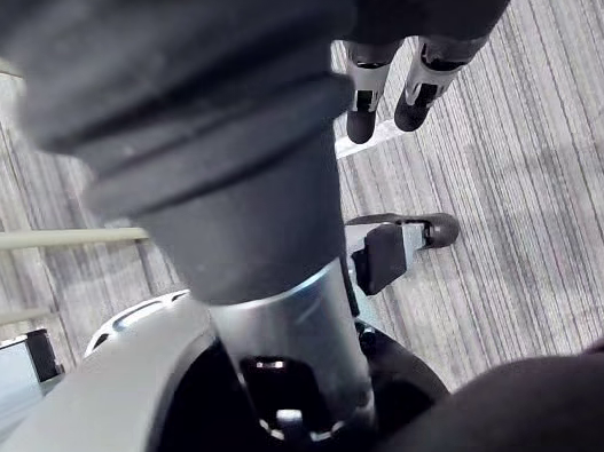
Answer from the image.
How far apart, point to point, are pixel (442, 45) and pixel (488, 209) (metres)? 0.456 m
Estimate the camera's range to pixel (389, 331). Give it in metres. 0.568 m
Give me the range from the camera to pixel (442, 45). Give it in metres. 0.098 m
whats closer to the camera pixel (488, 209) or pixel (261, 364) pixel (261, 364)
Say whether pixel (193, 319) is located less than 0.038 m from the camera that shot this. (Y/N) N
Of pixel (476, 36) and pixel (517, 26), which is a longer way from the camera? pixel (517, 26)
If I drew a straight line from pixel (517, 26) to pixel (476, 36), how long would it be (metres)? 0.489 m
